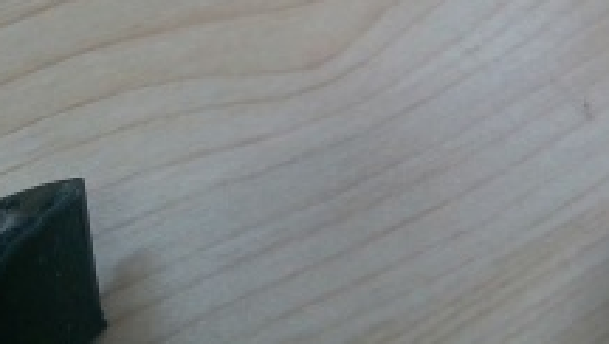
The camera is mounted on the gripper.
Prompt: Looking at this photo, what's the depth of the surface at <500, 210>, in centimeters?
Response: approx. 11.9 centimeters

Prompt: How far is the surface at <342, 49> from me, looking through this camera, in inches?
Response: approx. 5.3 inches

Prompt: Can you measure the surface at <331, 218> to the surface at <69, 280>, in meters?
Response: approx. 0.052 meters

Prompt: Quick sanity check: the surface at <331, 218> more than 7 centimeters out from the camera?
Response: yes

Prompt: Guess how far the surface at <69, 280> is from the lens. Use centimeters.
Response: approx. 8.4 centimeters

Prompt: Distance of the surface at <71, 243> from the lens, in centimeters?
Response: approx. 8.4 centimeters

